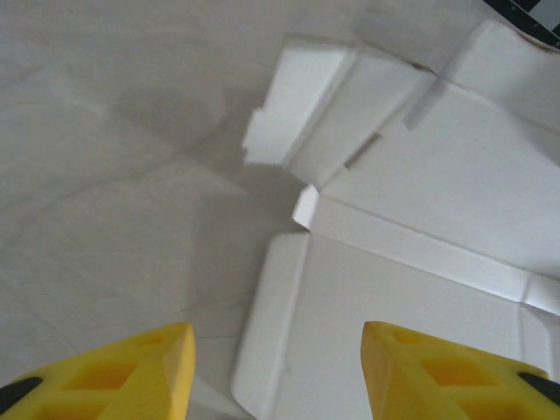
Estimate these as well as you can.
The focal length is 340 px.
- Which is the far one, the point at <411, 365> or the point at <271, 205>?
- The point at <271, 205>
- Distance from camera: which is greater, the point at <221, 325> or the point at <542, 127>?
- The point at <221, 325>
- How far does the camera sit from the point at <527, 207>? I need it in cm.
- 21.4 centimetres
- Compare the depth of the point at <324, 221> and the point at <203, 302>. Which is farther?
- The point at <324, 221>
